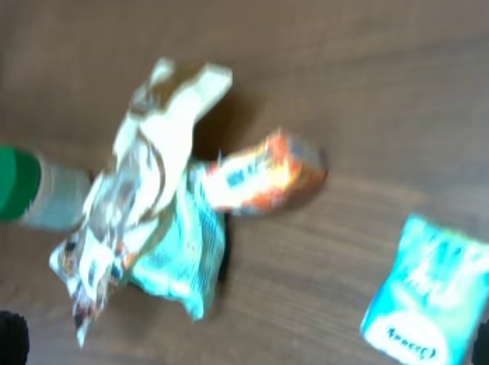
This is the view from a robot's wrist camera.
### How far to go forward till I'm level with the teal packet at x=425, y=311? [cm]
11.6 cm

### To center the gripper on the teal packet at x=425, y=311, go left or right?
right

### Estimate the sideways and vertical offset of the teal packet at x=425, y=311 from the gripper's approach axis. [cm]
right: 8.6 cm; down: 9.5 cm

